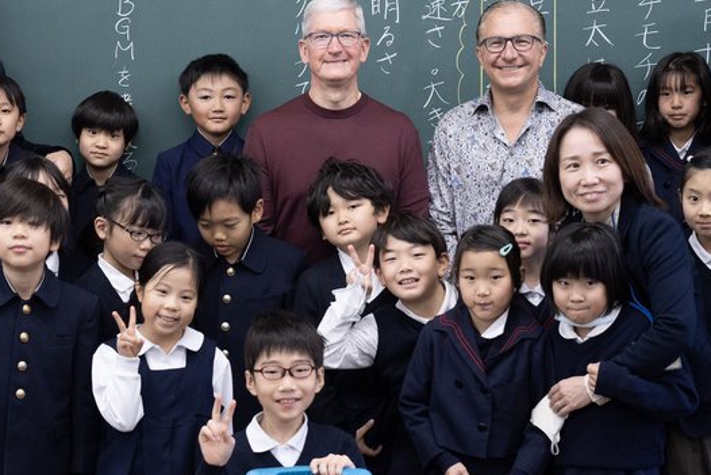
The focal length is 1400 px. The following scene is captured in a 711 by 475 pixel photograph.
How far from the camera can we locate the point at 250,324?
3.35 metres

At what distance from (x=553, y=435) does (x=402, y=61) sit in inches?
68.5

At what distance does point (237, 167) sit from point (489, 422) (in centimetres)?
93

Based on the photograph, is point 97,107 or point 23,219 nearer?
point 23,219

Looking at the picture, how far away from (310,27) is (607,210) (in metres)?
1.07

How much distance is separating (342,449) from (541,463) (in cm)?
51

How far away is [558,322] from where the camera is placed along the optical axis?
3246 millimetres

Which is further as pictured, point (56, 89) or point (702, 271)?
point (56, 89)

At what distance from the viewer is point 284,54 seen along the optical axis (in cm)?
454

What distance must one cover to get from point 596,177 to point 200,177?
1001mm

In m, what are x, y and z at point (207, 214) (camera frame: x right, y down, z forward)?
(-0.38, -0.06, 3.59)

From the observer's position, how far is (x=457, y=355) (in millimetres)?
3258

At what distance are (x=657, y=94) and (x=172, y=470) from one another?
190 cm

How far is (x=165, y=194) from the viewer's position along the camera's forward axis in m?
4.02

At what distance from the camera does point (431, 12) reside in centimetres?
456

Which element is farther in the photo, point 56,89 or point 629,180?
point 56,89

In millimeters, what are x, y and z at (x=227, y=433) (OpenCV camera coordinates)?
(-256, 393, 2779)

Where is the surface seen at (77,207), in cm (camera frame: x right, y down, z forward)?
(-80, -9, 400)

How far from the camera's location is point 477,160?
387cm

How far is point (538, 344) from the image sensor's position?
3.26 m

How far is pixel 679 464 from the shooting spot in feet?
10.9
